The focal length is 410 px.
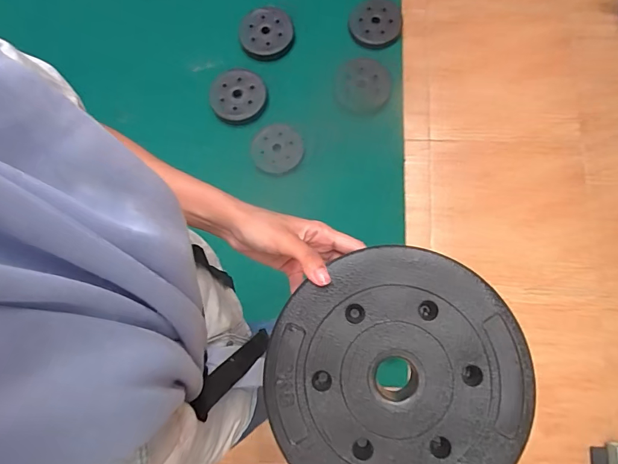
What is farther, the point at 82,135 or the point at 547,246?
the point at 547,246

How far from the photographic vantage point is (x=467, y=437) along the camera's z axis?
284 mm

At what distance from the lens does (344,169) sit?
1.407 metres

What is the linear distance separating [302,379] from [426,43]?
55.41 inches

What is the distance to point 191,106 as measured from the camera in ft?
4.696

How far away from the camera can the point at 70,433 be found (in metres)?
0.178

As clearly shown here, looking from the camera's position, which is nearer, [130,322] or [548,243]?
[130,322]

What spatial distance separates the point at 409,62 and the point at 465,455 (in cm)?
136.2

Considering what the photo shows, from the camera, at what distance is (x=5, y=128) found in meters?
0.186

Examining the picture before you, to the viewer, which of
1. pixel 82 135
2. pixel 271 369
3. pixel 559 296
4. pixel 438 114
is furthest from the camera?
pixel 438 114

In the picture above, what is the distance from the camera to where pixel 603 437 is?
3.705 ft

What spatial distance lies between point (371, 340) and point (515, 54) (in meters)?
1.427

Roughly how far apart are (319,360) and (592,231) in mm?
1288

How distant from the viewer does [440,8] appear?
141.9 cm

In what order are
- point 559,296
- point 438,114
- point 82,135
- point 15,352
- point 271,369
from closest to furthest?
1. point 15,352
2. point 82,135
3. point 271,369
4. point 559,296
5. point 438,114

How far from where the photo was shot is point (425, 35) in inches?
55.65

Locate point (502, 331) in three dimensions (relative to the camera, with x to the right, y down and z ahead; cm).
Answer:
(13.9, 7.1, 29.2)

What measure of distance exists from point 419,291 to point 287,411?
0.129 meters

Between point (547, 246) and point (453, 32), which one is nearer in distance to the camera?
point (547, 246)

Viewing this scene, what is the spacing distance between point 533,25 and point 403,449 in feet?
5.148

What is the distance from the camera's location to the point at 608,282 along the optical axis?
3.987 ft

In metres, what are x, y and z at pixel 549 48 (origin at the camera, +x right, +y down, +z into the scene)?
(0.822, -0.628, 1.377)

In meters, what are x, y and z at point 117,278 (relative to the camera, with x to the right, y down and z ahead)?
(-0.100, 0.024, 0.220)
